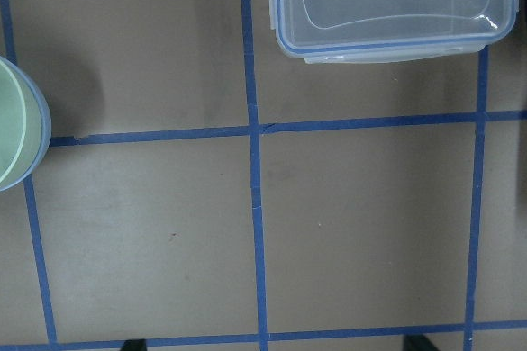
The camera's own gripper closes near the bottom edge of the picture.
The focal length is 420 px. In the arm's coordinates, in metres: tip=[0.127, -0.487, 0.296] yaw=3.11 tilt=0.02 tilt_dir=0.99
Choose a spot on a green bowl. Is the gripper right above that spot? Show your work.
Green bowl: pixel (0, 119)
Going straight down, the gripper lands at: (255, 213)
Error right in the picture ≈ -0.262 m
Error up in the picture ≈ 0.107 m
Picture right, in the arm's axes = (cos(yaw), sin(yaw)) = (cos(3.11), sin(3.11)) = (-1.000, 0.032)
Picture up, in the arm's axes = (-sin(yaw), cos(yaw)) = (-0.032, -1.000)
Move = error right × picture right + error up × picture up = -0.262 × (-1.000, 0.032) + 0.107 × (-0.032, -1.000) = (0.259, -0.115) m
New position = tip + move = (0.127, -0.487) + (0.259, -0.115) = (0.386, -0.602) m
Length of the move = √(0.259² + (-0.115)²) = 0.283 m
Lined up (within 0.02 m)? 0.283 ≥ 0.02, so no
